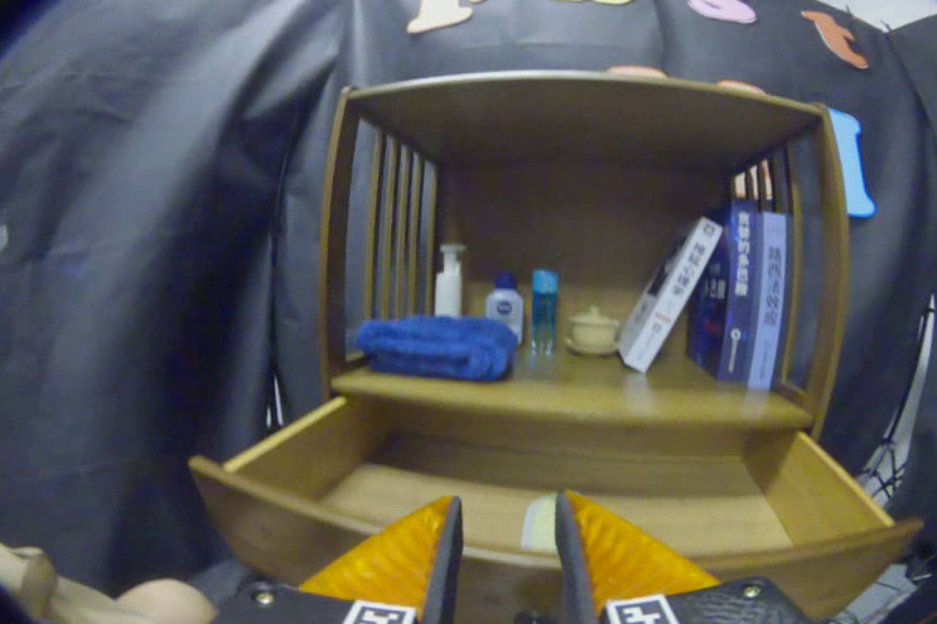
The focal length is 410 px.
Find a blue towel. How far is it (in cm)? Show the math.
Location: (430, 347)
Edge pixels: (358, 344), (513, 350)
Apparent span = sqrt((513 - 358)^2 + (350 - 344)^2) = 155 px
Physical span ≈ 17.9 cm
Distance from the camera = focal length * physical span / apparent span = 410 * 17.9 / 155 = 47.3 cm
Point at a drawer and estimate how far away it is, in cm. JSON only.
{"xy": [738, 496], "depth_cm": 38.8}
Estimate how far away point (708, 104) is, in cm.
33.9
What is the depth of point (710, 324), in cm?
53.3
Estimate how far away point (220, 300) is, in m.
0.622
